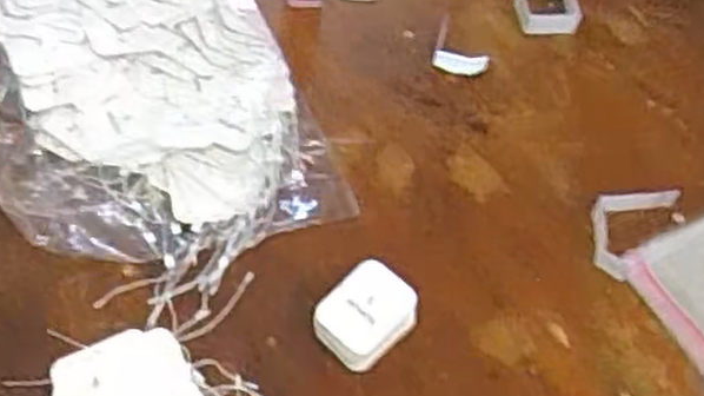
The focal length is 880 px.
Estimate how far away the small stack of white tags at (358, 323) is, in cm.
66.8
